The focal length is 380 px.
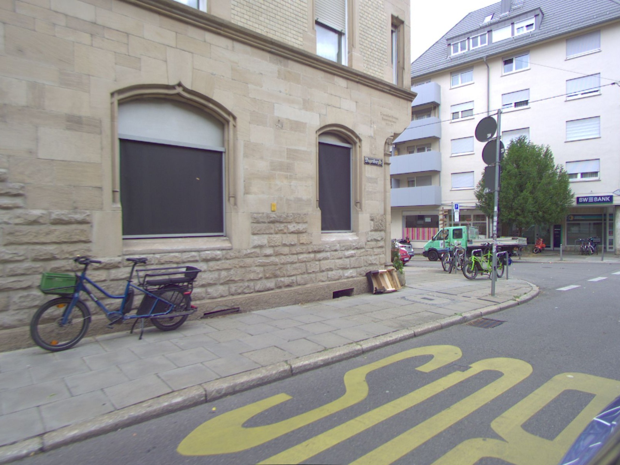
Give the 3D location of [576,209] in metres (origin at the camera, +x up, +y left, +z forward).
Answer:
(1.78, -20.94, 31.00)

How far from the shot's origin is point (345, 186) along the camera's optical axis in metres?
8.83

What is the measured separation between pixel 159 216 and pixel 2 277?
213 centimetres

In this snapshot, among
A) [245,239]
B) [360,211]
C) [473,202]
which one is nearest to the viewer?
[245,239]

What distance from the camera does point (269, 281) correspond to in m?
7.15

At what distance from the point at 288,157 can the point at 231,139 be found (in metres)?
1.26

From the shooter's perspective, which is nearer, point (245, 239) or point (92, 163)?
point (92, 163)

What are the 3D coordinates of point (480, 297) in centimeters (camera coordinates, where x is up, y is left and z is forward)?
(-137, -370, 852)

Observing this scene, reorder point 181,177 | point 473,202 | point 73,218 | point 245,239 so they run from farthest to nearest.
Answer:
point 473,202, point 245,239, point 181,177, point 73,218

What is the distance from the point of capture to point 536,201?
84.4 feet

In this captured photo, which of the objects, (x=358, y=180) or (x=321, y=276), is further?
(x=358, y=180)

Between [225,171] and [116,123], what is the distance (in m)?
1.87

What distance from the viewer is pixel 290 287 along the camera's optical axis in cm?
742

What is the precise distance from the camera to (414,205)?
36.5 meters

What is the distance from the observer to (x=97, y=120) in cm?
518

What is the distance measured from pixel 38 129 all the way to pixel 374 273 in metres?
6.93

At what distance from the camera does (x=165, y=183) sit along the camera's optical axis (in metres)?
5.99

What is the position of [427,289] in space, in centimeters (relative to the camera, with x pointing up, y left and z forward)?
(-133, -284, 939)

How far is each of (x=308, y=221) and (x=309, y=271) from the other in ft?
3.15

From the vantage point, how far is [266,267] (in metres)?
7.08

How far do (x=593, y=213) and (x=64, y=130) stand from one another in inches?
1424

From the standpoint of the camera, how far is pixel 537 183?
25.9 m

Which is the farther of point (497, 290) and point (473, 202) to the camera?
point (473, 202)
